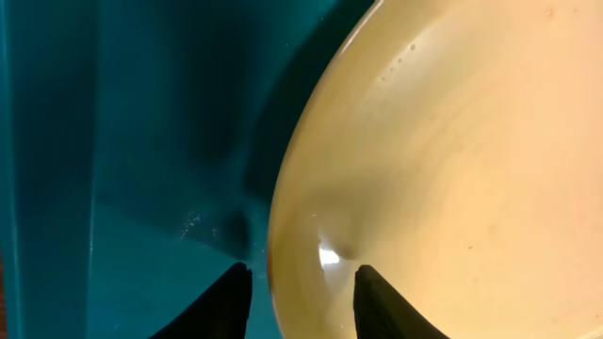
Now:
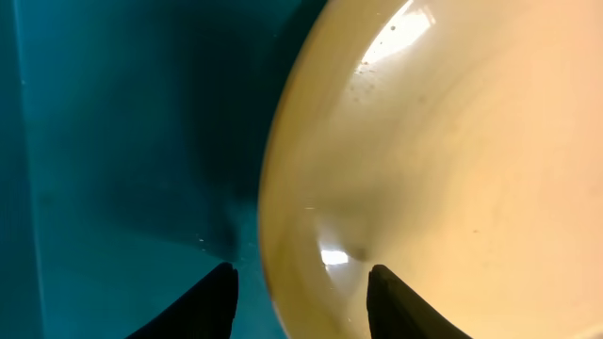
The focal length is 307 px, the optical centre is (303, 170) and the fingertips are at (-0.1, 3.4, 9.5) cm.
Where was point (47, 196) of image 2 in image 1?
[105, 193]
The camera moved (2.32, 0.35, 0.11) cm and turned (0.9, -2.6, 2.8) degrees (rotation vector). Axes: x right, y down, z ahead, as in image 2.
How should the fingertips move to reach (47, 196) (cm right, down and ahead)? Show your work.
Same point in image 1: (105, 193)
Lens distortion: small
With the camera's turn undone = (105, 193) rotated by (-0.9, 2.6, -2.8) degrees = (125, 206)
Parallax in x = 125 - 47 = 78 px
Pixels from centre = 125 - 303 = -178 px
Depth = (focal length × move right - pixels from centre × move ahead) / parallax = (307 × 2.32 - (-178) × 0.11) / 78 = (712.24 - (-19.58)) / 78 = 731.82 / 78 = 9.4 cm
Right of the camera = (x - centre x) × depth / focal length = (47 - 303) × 9.4 / 307 = -7.8 cm
Down from the camera = (y - centre y) × depth / focal length = (196 - 170) × 9.4 / 307 = 0.8 cm
From the fingertips = (right, down, depth) - fingertips = (-7.8, 0.8, 9.4) - (-0.1, 3.4, 9.5) = (-7.7, -2.6, -0.1) cm
Between the fingers? no
